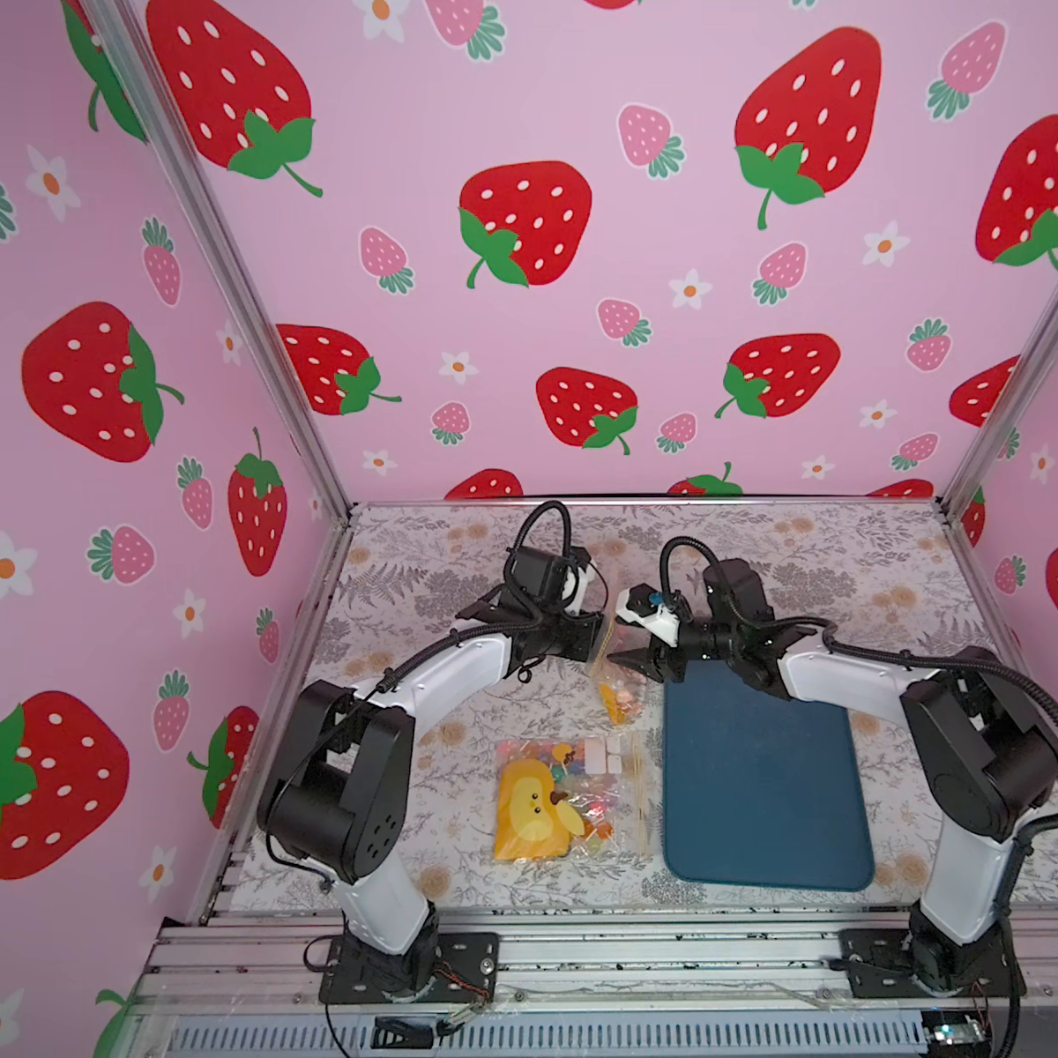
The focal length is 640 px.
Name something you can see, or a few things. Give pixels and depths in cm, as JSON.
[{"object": "aluminium base rail frame", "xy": [801, 969], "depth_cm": 76.5}]
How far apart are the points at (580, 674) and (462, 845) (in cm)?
29.7
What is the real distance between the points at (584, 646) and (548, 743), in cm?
19.6
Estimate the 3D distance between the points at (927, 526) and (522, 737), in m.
0.84
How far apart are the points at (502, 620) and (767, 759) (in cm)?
46.1
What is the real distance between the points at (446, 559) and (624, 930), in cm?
67.5
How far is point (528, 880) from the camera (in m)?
0.82
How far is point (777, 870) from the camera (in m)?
0.82
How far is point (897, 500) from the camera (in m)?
1.28
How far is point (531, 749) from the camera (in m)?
0.92
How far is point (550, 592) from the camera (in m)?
0.76
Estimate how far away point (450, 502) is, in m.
1.28
